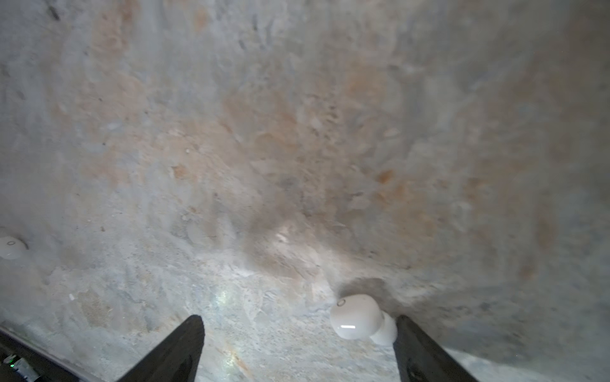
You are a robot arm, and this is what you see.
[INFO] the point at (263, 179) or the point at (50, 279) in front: The point at (263, 179)
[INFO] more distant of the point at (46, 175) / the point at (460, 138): The point at (46, 175)
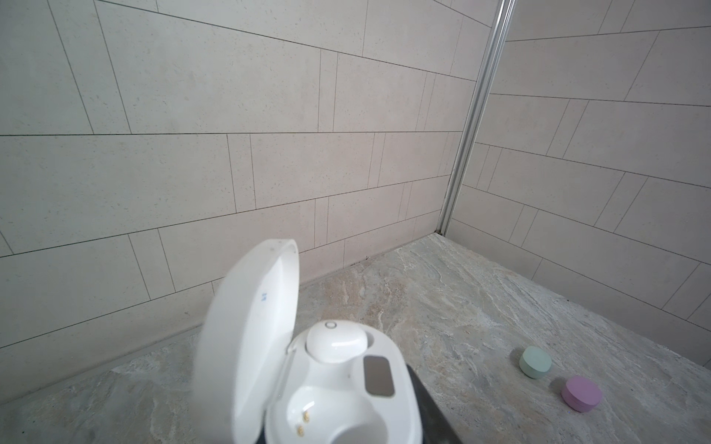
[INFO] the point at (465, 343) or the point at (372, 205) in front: The point at (465, 343)
